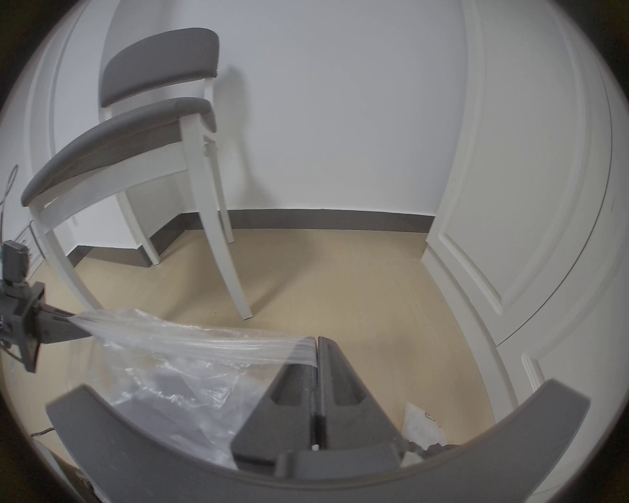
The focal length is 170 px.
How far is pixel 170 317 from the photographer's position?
36.3 centimetres

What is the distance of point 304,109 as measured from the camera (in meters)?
0.460

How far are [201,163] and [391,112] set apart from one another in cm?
61.2

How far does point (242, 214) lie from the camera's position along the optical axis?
2.274 feet

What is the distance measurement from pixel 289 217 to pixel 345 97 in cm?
50.4

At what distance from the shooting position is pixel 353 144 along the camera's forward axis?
0.528 metres

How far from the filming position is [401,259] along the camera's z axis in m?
0.584

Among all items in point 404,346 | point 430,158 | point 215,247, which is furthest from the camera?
point 430,158

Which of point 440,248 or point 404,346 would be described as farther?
point 440,248

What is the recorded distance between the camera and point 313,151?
21.58 inches

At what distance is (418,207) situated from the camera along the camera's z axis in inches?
26.17

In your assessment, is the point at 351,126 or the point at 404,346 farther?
the point at 351,126

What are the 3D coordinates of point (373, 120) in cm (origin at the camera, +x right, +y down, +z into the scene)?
(20.2, -45.1, 47.3)

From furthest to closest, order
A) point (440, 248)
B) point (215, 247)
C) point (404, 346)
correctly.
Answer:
point (440, 248)
point (404, 346)
point (215, 247)

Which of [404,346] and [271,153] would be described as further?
[271,153]

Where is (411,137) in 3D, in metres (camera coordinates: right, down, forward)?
(0.355, -0.419, 0.495)

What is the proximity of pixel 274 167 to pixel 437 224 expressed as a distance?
0.601 metres

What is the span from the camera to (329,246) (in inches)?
25.27

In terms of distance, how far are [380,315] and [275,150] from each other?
24.72 inches

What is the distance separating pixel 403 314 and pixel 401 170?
52.2cm

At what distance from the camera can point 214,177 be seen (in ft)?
1.588

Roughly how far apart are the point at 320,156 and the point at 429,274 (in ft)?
1.864

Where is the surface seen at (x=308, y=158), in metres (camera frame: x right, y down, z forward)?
(-0.021, -0.334, 0.564)
